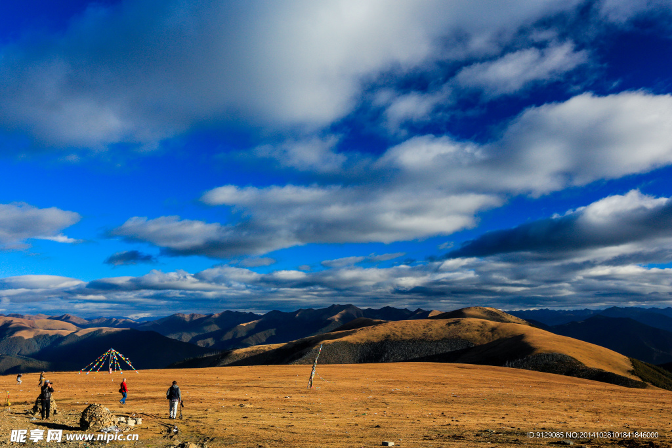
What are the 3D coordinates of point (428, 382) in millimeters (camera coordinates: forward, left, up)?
(61094, -14262, -24391)

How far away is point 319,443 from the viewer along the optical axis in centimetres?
1805

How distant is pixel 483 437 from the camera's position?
62.5 feet

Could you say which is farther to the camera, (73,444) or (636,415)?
(636,415)

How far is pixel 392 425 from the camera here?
23625mm

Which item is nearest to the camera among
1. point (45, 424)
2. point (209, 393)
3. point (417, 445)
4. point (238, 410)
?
point (417, 445)

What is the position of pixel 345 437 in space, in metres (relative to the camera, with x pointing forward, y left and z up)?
(19.45, -0.47, -10.46)

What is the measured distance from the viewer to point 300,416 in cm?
2683

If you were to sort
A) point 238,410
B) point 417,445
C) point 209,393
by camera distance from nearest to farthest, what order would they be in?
point 417,445 → point 238,410 → point 209,393

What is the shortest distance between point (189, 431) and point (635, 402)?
149 ft

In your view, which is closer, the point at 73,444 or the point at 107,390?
the point at 73,444

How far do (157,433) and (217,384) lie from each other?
3618 cm

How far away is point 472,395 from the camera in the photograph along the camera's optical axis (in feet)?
141

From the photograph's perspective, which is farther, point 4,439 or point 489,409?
point 489,409

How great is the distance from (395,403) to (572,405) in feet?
53.9

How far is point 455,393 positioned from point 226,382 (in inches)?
1222

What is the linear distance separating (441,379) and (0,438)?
204 feet

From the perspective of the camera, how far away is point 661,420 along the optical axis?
1103 inches

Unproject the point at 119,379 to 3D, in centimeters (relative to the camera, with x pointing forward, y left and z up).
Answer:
(6059, 3294, -2369)

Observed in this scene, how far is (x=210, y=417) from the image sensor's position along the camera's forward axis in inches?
993

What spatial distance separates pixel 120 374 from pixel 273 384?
3743cm

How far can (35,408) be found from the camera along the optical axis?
25219mm

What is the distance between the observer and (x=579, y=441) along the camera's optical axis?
17688mm
